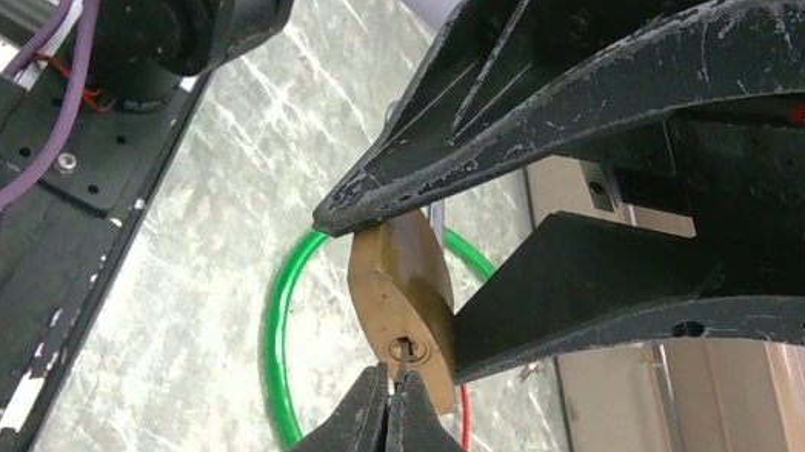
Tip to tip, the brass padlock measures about 4.8 centimeters.
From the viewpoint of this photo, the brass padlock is 16.7 centimeters away.
